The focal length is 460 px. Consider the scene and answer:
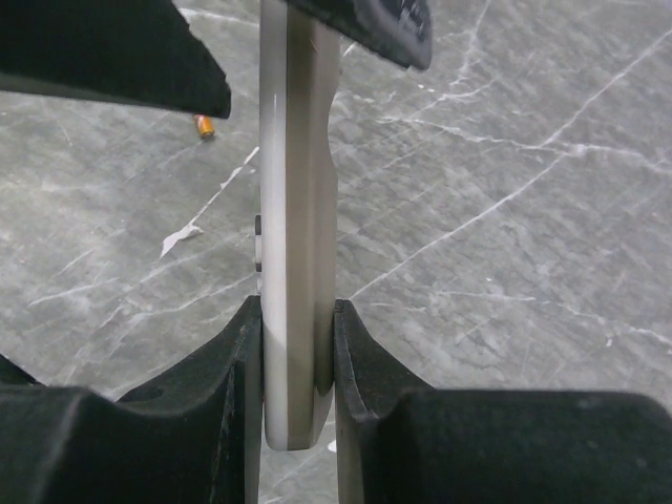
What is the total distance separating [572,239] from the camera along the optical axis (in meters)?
0.423

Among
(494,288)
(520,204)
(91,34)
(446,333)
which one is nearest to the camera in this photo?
(91,34)

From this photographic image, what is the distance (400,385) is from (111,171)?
28.8 cm

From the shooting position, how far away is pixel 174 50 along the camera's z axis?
0.144 m

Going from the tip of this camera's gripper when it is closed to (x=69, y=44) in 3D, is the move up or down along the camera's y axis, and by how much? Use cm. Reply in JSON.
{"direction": "up", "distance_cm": 7.5}

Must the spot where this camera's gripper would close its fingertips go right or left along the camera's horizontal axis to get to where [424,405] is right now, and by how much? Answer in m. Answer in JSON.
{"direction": "right", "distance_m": 0.019}

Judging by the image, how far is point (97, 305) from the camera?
28.2 cm

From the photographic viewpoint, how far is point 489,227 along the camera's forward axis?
395 millimetres

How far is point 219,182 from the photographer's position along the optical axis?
327 millimetres

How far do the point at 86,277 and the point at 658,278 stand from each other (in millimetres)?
498

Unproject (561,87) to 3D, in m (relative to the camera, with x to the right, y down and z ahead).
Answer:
(0.228, -0.167, 0.467)

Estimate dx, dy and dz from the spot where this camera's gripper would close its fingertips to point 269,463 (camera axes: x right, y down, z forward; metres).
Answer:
(-0.032, 0.119, 0.145)

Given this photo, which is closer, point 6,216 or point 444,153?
point 6,216

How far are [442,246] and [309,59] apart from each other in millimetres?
283

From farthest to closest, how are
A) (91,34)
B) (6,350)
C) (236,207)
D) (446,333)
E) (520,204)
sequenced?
(520,204)
(446,333)
(236,207)
(6,350)
(91,34)

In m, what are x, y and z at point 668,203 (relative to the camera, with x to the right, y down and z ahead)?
(0.341, -0.050, 0.477)

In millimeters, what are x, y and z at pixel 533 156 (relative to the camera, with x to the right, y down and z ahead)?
(185, -89, 432)

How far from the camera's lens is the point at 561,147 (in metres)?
0.446

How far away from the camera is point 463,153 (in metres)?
0.405

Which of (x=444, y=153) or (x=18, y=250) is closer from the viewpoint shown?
(x=18, y=250)

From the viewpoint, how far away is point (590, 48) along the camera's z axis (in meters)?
0.496

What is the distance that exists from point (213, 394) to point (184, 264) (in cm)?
24.9

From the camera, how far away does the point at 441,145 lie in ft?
1.312

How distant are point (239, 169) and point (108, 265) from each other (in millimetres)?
113

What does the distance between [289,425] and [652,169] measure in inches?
20.32

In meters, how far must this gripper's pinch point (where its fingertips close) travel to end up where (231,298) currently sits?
0.173

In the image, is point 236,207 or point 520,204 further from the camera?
point 520,204
